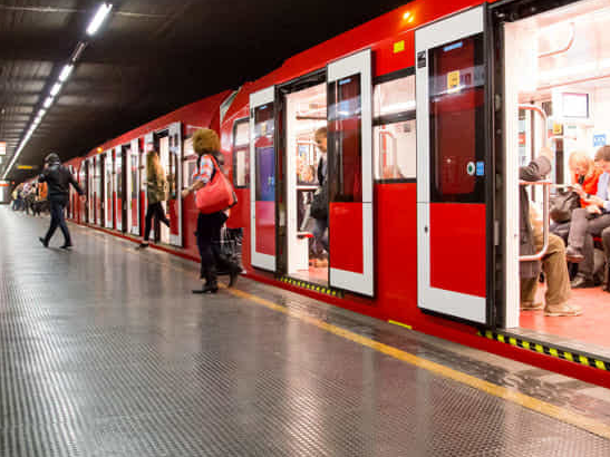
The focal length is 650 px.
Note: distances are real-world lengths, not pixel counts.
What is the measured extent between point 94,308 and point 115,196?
13.2 m

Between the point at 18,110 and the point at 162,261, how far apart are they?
15675mm

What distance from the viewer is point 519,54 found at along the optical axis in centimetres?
443

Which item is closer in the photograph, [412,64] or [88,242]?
[412,64]

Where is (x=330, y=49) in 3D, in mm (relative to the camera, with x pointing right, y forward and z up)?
(254, 6370, 1785)

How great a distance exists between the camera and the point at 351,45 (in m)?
5.97

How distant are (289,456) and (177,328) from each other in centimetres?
275

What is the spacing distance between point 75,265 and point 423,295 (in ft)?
21.8

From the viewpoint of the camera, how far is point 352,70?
230 inches

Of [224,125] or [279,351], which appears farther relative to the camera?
[224,125]

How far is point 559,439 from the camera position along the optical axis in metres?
2.89

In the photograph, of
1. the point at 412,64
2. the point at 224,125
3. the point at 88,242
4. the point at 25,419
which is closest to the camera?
the point at 25,419

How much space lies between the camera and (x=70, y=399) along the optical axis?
345 centimetres

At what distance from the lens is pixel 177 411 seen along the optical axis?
3.25m

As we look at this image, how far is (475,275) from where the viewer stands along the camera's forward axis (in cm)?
448

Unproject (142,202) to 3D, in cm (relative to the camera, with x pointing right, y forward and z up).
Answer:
(-369, 1461, 60)

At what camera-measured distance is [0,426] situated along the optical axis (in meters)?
3.03

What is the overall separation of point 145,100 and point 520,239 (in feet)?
59.5

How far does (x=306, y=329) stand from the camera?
525 cm

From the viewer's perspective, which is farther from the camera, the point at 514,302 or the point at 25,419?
the point at 514,302

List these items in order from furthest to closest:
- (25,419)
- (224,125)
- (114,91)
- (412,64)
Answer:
(114,91) → (224,125) → (412,64) → (25,419)

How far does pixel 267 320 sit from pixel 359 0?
21.7ft

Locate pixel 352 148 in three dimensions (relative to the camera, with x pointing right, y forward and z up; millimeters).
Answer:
(441, 5963, 741)
